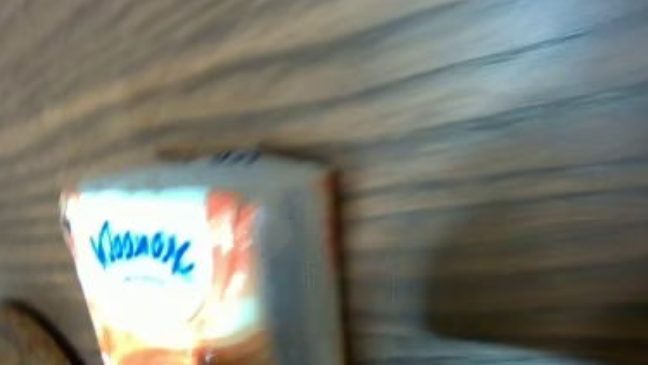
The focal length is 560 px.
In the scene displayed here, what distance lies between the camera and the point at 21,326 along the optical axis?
0.584 feet

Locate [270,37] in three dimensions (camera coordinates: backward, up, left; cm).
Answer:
(-10.1, 2.6, 1.0)

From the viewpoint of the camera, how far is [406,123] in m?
0.094

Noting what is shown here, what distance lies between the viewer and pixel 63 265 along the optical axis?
164mm

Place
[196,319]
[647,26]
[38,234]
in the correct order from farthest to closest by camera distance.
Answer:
[38,234] > [196,319] > [647,26]

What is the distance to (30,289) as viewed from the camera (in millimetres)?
179

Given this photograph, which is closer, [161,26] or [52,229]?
[161,26]

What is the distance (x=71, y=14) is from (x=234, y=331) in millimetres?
84

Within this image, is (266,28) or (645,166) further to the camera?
(266,28)

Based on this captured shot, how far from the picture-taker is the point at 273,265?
0.092 meters

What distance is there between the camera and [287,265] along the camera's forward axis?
96mm

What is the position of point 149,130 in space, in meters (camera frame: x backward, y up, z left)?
(-0.126, 0.012, 0.040)

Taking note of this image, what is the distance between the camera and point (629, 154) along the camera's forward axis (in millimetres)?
79

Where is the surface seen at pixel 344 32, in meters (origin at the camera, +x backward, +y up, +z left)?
(-0.094, 0.025, -0.003)

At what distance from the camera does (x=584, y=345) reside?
0.297 feet

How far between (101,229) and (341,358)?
5.4cm

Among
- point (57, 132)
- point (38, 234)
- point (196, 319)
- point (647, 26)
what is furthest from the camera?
point (38, 234)

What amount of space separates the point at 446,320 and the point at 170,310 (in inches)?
1.95

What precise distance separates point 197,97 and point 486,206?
6.1 centimetres

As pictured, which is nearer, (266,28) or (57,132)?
(266,28)

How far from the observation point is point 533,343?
0.312 ft
